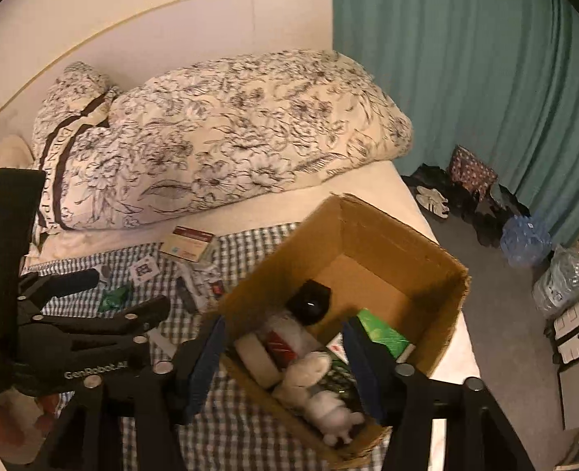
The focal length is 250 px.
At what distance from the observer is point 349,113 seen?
1.447 feet

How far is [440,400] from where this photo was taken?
0.060 metres

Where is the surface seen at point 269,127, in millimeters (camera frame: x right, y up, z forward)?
(-35, 196, 426)

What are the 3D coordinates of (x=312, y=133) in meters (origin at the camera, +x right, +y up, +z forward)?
(0.042, 0.188, 0.438)

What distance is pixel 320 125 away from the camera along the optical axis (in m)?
0.438

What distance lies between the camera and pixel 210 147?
40.8cm

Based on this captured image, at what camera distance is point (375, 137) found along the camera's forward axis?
44.7 centimetres

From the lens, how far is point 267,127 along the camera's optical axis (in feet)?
1.394

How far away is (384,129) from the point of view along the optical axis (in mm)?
449

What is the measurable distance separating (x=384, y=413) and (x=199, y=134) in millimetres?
459

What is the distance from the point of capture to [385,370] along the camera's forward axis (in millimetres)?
80

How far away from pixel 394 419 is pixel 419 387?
0.045ft

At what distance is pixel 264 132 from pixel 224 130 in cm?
7.2

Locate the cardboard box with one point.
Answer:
[441, 303]

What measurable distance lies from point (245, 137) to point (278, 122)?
67mm
